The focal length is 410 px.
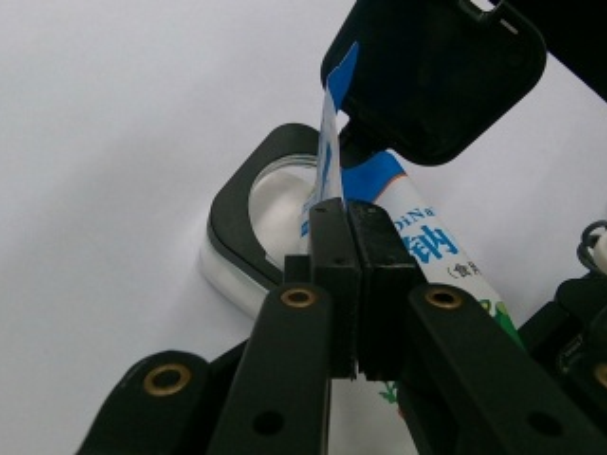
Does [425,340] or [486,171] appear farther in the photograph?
[486,171]

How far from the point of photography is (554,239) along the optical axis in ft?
1.08

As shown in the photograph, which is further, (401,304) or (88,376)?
(88,376)

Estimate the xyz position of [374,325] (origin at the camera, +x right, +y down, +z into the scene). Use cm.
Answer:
(1.4, 2.0, 8.4)

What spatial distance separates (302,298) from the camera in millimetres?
77

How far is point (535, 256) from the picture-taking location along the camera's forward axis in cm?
31.8

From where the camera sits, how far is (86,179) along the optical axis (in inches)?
9.32

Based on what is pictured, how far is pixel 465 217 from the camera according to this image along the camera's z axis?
0.31 m

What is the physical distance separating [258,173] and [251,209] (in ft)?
0.06

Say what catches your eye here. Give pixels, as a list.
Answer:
- salt bag (418, 236)

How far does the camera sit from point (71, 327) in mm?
210

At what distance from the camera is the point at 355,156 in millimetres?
200

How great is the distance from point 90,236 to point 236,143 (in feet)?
0.35

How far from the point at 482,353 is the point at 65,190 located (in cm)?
23.8

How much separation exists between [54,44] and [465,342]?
29.9 cm

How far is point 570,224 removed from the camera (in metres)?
0.34

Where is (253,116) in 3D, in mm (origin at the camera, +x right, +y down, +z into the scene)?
(-35, -77, 284)

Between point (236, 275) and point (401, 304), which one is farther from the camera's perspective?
point (236, 275)
